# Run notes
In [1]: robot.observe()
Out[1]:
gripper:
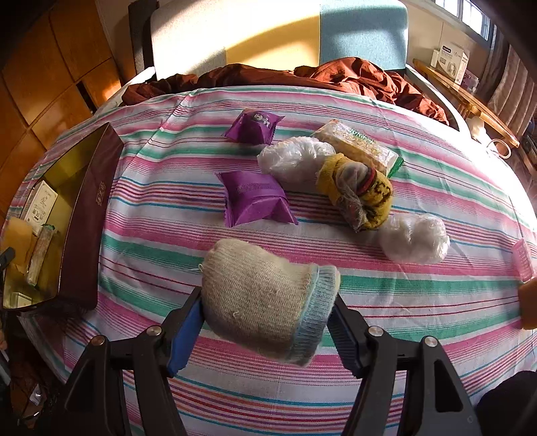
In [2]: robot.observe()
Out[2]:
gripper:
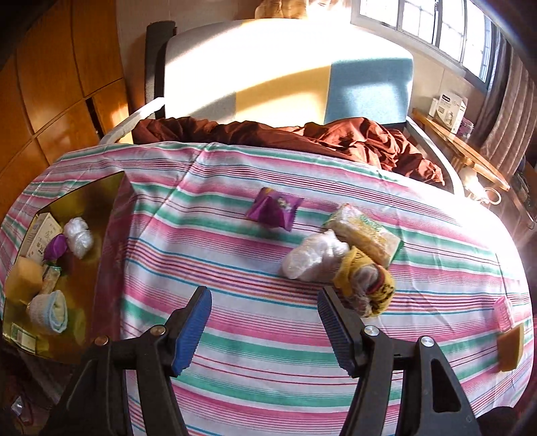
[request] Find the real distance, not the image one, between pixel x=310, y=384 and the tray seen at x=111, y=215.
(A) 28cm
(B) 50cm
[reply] A
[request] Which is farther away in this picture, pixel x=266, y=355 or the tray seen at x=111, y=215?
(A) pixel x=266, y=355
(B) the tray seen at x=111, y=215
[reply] B
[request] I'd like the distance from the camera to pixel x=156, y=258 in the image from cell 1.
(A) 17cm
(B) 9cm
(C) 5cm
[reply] A
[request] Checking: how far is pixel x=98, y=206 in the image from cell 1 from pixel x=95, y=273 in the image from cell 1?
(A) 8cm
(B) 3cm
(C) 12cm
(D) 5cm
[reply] A
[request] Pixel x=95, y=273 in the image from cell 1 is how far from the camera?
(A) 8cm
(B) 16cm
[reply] B
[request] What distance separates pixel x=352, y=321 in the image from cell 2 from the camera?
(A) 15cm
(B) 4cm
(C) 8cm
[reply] C
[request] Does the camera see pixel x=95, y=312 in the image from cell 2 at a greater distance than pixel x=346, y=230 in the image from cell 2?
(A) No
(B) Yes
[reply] A
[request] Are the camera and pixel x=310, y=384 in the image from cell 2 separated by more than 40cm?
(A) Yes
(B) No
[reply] B
